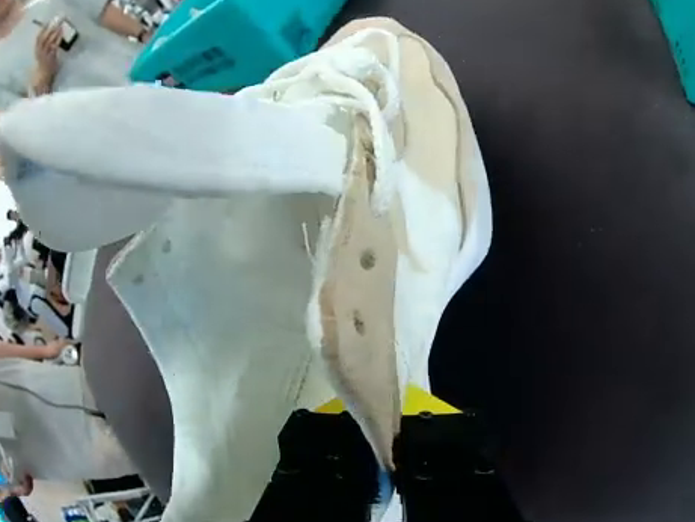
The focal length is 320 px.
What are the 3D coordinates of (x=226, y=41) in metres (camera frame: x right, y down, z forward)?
(-0.152, -0.256, 0.290)

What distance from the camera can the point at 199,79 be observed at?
1.280ft

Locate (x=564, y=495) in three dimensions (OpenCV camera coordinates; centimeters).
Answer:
(13.4, 15.4, 12.6)

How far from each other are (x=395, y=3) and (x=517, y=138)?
0.851 ft

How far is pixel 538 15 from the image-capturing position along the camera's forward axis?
0.202m

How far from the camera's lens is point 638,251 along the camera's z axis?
13.8 cm

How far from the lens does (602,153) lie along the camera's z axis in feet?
0.526

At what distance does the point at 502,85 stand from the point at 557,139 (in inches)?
2.70

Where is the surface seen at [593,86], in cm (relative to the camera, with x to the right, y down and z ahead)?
(19.1, -14.4, 16.8)

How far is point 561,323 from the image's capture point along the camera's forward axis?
0.520 ft

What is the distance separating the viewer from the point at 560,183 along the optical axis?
0.572ft

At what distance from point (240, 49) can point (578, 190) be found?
37.7 centimetres

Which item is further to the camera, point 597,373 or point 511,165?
point 511,165

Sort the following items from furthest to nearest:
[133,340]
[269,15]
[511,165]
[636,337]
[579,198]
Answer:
[133,340]
[269,15]
[511,165]
[579,198]
[636,337]

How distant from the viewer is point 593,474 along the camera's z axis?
0.395 ft

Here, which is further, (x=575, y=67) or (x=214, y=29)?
(x=214, y=29)

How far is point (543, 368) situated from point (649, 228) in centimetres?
12.0

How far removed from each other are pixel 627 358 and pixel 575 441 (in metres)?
0.062

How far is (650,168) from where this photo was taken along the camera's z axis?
0.138m

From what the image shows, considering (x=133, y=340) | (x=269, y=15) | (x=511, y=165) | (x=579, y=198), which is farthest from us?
(x=133, y=340)

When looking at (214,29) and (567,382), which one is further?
(214,29)

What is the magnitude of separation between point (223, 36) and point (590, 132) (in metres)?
0.381

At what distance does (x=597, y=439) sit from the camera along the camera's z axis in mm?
127
